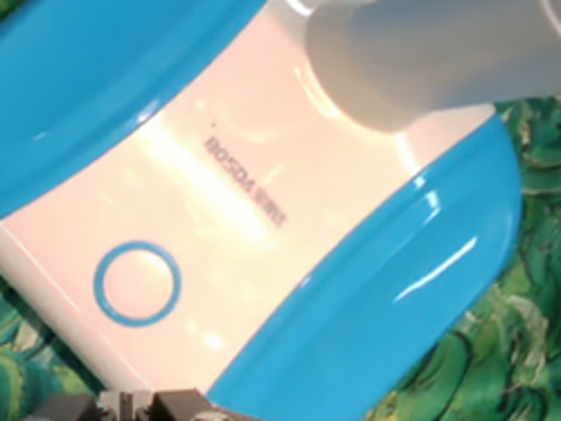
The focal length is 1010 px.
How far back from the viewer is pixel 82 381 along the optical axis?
331mm

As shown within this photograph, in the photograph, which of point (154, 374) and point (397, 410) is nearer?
point (154, 374)

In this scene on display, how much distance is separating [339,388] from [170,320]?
0.06 m

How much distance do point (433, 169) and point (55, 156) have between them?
121 millimetres

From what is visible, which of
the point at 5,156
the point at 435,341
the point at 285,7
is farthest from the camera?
the point at 435,341

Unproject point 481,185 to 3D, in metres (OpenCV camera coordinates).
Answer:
(0.065, -0.008, 0.347)

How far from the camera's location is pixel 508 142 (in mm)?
355

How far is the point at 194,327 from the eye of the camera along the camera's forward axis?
31.3 cm

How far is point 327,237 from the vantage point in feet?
1.06

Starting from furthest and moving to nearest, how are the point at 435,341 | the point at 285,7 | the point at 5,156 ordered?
the point at 435,341 > the point at 285,7 > the point at 5,156

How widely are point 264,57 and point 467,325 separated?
0.411ft

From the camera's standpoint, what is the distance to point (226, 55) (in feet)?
1.03

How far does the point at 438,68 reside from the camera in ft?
0.86

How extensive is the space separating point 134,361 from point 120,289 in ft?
0.07

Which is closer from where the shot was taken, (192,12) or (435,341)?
(192,12)

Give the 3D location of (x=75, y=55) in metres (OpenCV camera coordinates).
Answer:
(-0.062, -0.047, 0.303)

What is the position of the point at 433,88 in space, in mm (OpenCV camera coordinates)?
(40, -32, 275)

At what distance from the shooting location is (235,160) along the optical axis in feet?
1.03

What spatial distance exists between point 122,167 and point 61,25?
4.8 centimetres

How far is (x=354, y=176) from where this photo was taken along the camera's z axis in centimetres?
32.5

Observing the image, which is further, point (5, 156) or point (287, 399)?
point (287, 399)

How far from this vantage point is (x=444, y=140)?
0.34 m

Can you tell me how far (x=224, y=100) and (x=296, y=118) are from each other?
0.02 metres
